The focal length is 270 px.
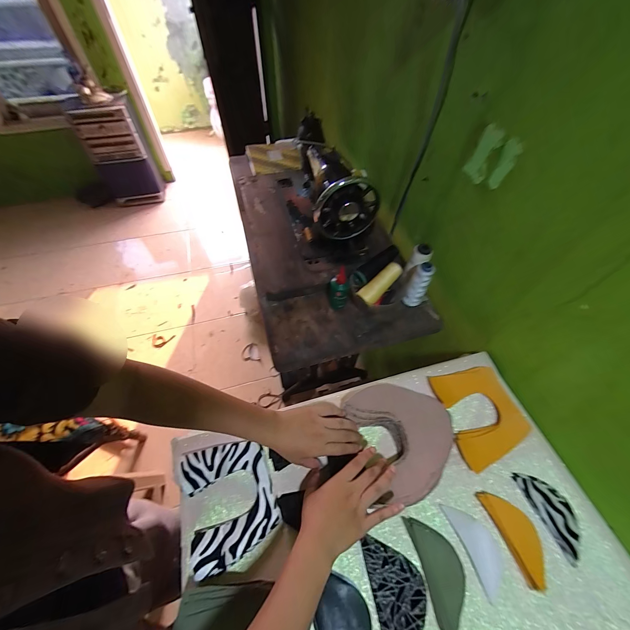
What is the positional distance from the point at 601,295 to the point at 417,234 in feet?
1.337

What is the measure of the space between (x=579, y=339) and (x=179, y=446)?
0.641m

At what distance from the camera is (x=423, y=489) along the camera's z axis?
41.2cm

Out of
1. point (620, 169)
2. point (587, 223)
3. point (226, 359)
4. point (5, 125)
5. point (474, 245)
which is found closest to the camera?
point (620, 169)

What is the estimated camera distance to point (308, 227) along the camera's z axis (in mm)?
721

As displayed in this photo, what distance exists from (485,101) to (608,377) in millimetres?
454

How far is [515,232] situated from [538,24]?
264mm

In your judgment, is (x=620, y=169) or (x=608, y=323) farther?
(x=608, y=323)

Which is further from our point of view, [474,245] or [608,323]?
[474,245]

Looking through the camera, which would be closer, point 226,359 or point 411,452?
point 411,452

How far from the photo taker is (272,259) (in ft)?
2.282

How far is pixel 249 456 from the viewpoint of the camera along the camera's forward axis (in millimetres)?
441

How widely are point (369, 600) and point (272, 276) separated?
586 millimetres

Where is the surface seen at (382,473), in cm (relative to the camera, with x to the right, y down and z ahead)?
(9.7, 22.7, 39.4)

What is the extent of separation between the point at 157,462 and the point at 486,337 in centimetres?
122.4

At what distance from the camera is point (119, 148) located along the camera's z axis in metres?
1.695

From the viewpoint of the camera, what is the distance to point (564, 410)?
1.430ft

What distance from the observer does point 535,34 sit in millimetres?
362

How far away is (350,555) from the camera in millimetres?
387

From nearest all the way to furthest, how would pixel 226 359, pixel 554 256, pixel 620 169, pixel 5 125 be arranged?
1. pixel 620 169
2. pixel 554 256
3. pixel 226 359
4. pixel 5 125

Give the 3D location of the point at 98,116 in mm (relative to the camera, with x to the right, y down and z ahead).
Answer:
(-1221, -1118, 1543)

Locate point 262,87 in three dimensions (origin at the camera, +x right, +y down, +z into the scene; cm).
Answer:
(-33.6, -145.4, 175.4)

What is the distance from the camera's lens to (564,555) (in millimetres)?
387
